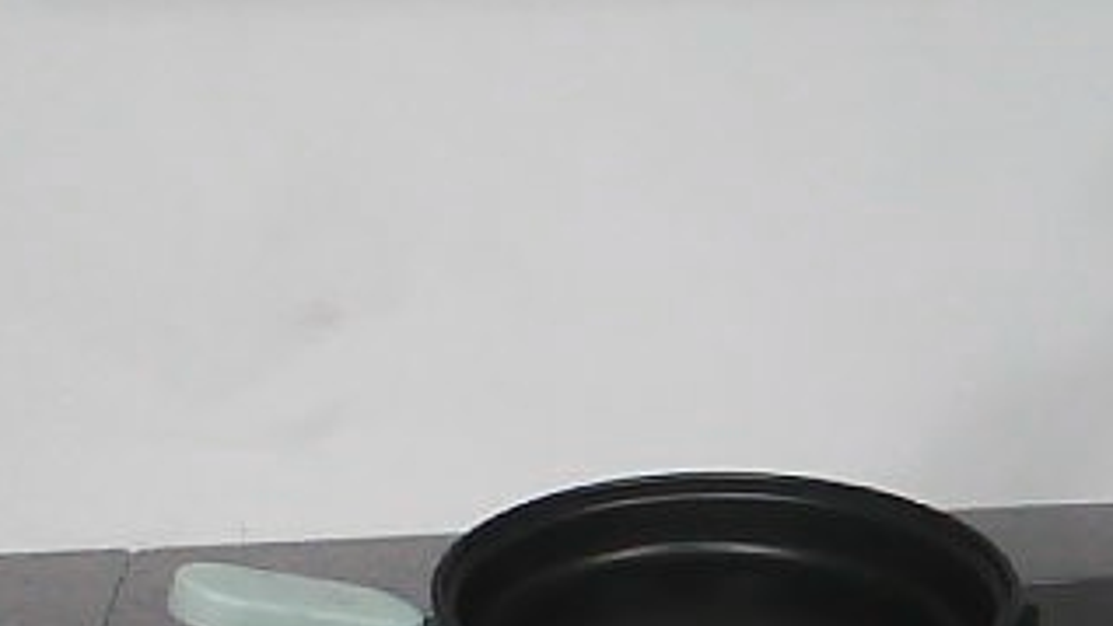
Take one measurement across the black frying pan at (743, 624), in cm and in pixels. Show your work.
Real size ≈ 22.0 cm
Edges: (194, 624), (1030, 624)
Size in pixels = 1030 - 194 = 836 px
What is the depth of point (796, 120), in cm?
72.1
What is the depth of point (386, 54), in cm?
69.6
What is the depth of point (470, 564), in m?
0.519
